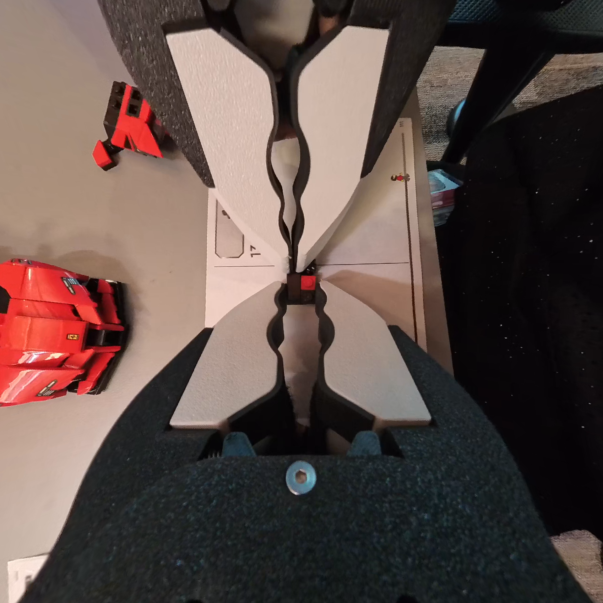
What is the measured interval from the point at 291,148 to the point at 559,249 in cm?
18.1

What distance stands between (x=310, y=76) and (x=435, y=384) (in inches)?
3.91

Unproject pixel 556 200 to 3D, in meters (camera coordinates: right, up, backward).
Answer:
(0.170, 0.067, -0.168)

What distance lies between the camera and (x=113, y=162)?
0.514 feet

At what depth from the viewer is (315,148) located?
90 millimetres

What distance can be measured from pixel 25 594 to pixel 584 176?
0.944 ft

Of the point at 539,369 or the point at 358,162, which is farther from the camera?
the point at 539,369

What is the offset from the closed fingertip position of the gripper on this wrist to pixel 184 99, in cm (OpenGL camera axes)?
(-3.6, 5.3, 6.7)

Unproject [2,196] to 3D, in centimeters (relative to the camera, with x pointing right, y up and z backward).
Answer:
(-18.6, 6.5, -15.8)

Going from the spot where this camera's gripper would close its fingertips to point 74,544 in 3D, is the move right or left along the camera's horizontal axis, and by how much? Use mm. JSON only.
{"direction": "left", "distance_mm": 40}

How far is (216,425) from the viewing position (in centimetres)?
6.3

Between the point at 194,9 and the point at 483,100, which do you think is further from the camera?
the point at 483,100

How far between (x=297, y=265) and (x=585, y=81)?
1.51m

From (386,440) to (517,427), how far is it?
6.59 inches

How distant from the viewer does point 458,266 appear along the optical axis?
0.20 meters

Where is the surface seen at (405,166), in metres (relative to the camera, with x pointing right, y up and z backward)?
(0.064, 0.083, -0.155)

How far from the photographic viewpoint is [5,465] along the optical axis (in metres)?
0.14

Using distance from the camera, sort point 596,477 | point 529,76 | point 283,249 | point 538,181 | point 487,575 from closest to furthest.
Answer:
point 487,575
point 283,249
point 596,477
point 538,181
point 529,76

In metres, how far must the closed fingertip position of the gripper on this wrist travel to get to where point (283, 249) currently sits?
0.03

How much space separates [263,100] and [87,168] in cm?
14.8

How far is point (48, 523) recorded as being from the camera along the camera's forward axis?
136mm

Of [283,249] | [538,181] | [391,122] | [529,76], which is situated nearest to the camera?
[391,122]

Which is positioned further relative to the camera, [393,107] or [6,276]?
[6,276]

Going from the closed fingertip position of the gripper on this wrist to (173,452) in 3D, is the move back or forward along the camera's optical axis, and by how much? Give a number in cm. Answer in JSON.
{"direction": "back", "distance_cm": 8.7}

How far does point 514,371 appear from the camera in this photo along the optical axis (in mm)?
166

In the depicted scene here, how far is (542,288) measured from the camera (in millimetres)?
164

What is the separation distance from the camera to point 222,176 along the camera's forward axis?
93 mm
